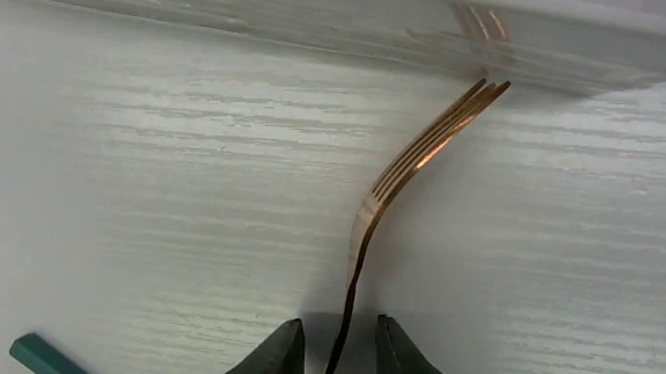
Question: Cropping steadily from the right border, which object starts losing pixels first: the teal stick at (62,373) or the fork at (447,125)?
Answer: the fork

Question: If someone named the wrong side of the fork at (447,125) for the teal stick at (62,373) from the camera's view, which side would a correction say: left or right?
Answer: left

